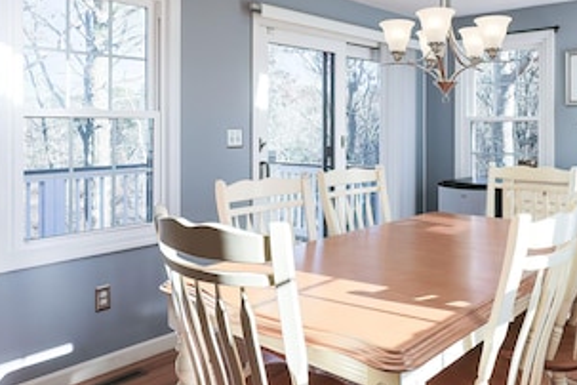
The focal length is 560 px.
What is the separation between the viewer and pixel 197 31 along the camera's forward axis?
346cm

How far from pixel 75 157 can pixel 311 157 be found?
5.91 ft

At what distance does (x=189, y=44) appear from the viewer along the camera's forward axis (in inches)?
135

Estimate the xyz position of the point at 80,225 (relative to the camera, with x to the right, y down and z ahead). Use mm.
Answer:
(-1072, 157, 3220)

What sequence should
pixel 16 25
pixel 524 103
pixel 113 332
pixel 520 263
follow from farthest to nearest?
pixel 524 103 → pixel 113 332 → pixel 16 25 → pixel 520 263

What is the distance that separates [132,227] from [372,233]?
4.65 feet

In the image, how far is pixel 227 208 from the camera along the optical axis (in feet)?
7.88

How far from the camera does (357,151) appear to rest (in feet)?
15.8

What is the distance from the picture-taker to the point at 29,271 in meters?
2.99

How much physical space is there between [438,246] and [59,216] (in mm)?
1951

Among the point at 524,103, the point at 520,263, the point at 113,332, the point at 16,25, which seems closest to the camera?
the point at 520,263

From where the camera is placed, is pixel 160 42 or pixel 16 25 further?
pixel 160 42

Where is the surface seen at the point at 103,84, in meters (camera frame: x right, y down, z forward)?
(-0.99, -0.60, 3.22)

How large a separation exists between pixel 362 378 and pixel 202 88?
2.46m

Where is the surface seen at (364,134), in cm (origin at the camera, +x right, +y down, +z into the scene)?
(69, -52, 490)

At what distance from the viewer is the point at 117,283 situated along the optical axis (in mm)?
3301

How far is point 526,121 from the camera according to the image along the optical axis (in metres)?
4.68

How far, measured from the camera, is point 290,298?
1.30m

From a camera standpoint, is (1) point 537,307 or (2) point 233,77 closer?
(1) point 537,307

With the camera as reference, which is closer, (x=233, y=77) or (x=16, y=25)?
(x=16, y=25)

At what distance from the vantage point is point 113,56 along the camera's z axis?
3240 mm

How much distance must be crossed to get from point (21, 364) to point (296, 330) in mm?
2138

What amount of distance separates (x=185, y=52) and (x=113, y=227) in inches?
42.5
